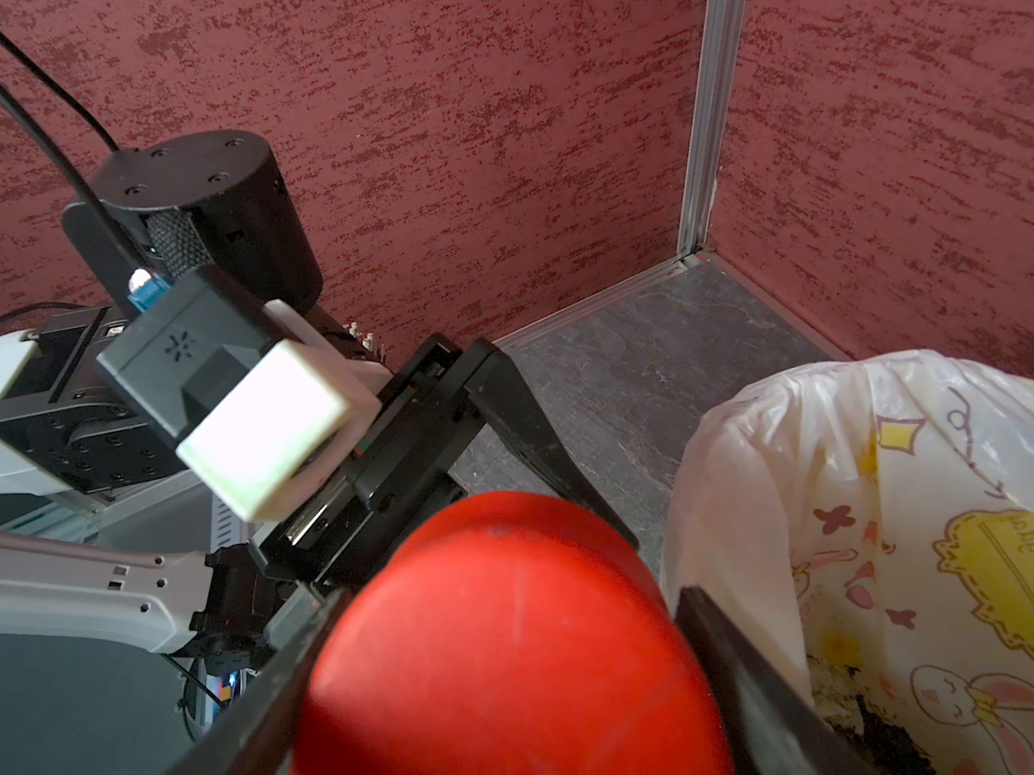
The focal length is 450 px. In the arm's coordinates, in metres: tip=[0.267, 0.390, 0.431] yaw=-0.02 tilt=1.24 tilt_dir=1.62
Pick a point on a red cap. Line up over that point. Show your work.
Red cap: at (506, 656)
Spot straight below the gripper: (512, 622)
Error right in the picture: about 0.004 m
Error up in the picture: about -0.013 m
Picture right, in the arm's axes = (cos(yaw), sin(yaw)) = (cos(-0.02), sin(-0.02)) = (1.000, -0.020)
Picture up, in the arm's axes = (-sin(yaw), cos(yaw)) = (0.020, 1.000)
Move = error right * picture right + error up * picture up = 0.004 * (1.000, -0.020) + (-0.013) * (0.020, 1.000) = (0.004, -0.013) m
New position = tip + move = (0.267, 0.390) + (0.004, -0.013) = (0.271, 0.377) m
Distance to move = sqrt(0.004^2 + (-0.013)^2) = 0.014 m
Lined up before the move (within 0.02 m)? 0.014 < 0.02, so yes
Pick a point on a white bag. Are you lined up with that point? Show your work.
White bag: at (890, 491)
Spot straight below the gripper: (512, 622)
Error right in the picture: about 0.186 m
Error up in the picture: about 0.100 m
Picture right, in the arm's axes = (cos(yaw), sin(yaw)) = (cos(-0.02), sin(-0.02)) = (1.000, -0.020)
Picture up, in the arm's axes = (-sin(yaw), cos(yaw)) = (0.020, 1.000)
Move = error right * picture right + error up * picture up = 0.186 * (1.000, -0.020) + 0.100 * (0.020, 1.000) = (0.188, 0.096) m
New position = tip + move = (0.267, 0.390) + (0.188, 0.096) = (0.455, 0.486) m
Distance to move = sqrt(0.188^2 + 0.096^2) = 0.211 m
Lined up (within 0.02 m)? 0.211 >= 0.02, so no
